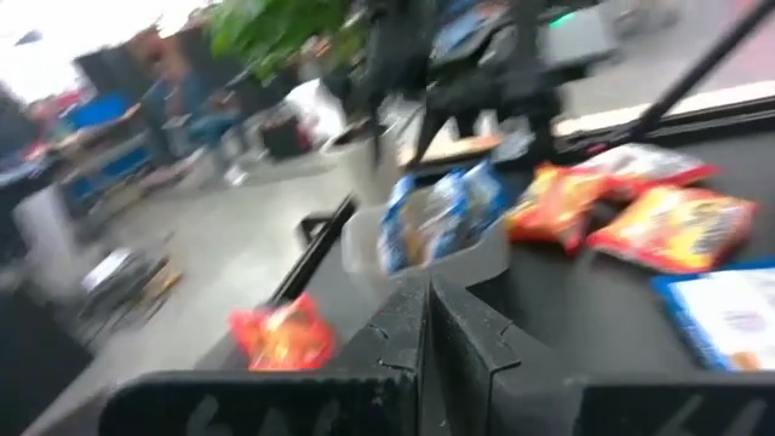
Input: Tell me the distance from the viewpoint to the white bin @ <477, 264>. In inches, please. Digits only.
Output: 18.2
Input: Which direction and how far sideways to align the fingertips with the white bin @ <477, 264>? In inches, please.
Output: right by 3.6
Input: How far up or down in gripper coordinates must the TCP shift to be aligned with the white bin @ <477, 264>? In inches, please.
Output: down by 5.9
